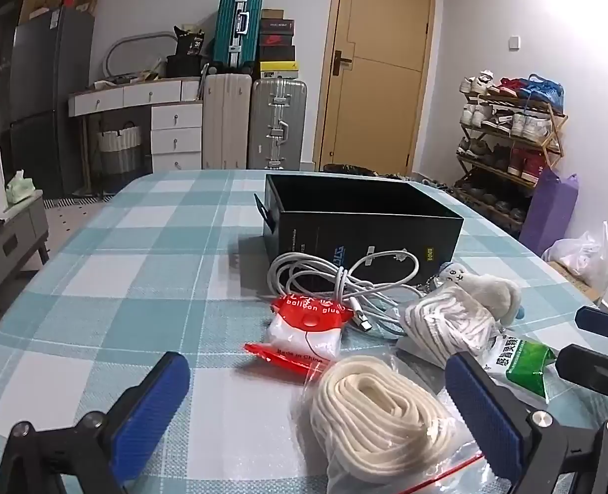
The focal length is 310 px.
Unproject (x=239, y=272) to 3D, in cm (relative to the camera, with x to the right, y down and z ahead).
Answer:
(-6.0, 2.4, 28.2)

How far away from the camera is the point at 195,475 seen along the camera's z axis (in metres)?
0.111

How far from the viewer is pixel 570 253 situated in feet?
3.283

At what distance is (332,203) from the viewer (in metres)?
0.345

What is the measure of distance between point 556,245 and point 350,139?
182.1cm

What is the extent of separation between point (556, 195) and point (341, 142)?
5.820 feet

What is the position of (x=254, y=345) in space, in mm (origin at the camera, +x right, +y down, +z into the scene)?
(-30, 59, 174)

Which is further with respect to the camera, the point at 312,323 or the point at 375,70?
the point at 375,70

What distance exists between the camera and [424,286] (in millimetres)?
276

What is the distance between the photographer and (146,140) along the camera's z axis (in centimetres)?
182.9

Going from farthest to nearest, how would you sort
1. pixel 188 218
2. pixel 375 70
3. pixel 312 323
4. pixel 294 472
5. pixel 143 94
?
pixel 375 70 > pixel 143 94 > pixel 188 218 > pixel 312 323 > pixel 294 472

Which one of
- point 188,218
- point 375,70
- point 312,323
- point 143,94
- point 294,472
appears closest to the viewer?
point 294,472

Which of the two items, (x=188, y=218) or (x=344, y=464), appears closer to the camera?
(x=344, y=464)

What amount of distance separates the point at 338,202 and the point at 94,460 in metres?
0.330

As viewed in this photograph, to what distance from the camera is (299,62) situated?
2.066 m

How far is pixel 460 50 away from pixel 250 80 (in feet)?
5.441

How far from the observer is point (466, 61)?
70.06 inches

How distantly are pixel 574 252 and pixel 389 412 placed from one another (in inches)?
57.70

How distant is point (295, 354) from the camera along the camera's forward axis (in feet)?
0.567

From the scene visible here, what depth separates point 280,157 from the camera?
1.928m

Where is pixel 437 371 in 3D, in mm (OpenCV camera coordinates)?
(88, 82, 176)

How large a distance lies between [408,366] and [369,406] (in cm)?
6.9

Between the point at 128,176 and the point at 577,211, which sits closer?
the point at 577,211
